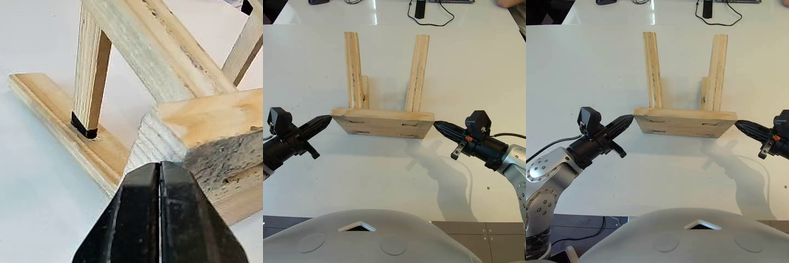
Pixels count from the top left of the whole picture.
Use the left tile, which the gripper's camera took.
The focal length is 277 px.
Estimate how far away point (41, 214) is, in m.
0.192
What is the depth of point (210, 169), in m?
0.112
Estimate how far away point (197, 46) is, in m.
0.133
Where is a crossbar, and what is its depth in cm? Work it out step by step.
Location: (90, 70)
Endpoints: (75, 70), (106, 73)
Apparent size = sqrt((106 - 75)^2 + (73 - 70)^2) = 31 px
Real size: about 2.2 cm
Distance from the camera = focal length * real size / apparent size = 277 * 2.2 / 31 = 19.7 cm
